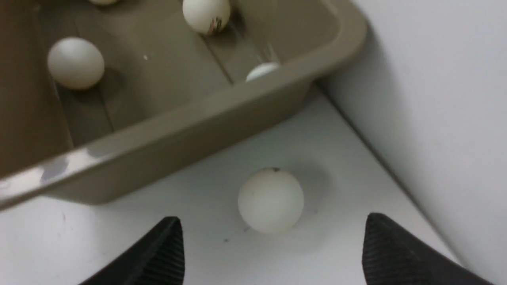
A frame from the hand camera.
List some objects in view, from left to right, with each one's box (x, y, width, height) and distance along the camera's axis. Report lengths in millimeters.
brown plastic bin: [0, 0, 366, 209]; 288 mm
white ball: [48, 38, 57, 52]; 269 mm
white ball: [238, 168, 66, 66]; 205 mm
white ball: [246, 62, 34, 20]; 253 mm

